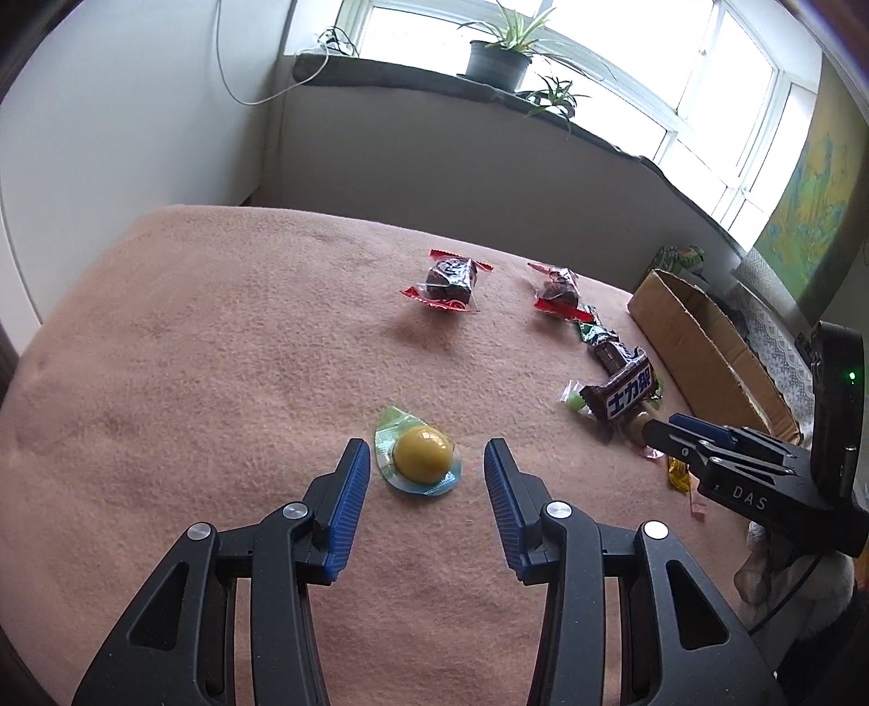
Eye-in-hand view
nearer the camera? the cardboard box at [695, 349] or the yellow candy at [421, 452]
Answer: the yellow candy
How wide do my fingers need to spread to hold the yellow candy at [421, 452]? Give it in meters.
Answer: roughly 0.027 m
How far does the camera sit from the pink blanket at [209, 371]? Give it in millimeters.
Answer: roughly 158 mm
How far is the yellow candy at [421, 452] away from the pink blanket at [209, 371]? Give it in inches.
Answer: roughly 4.9 in
